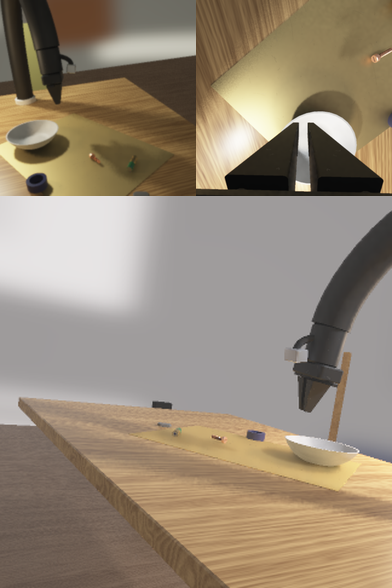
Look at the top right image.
(1) distance left right from fingers to the bolt located at (378, 56), in inches?
Solution: Right by 5.4 inches.
(2) Estimate how far from the lens the bolt located at (378, 56) is. I need it in inches.
Solution: 7.3 inches.
(3) As seen by the hand camera, should the hand move up or down to line up on the bolt located at (378, 56)?
Solution: Up.
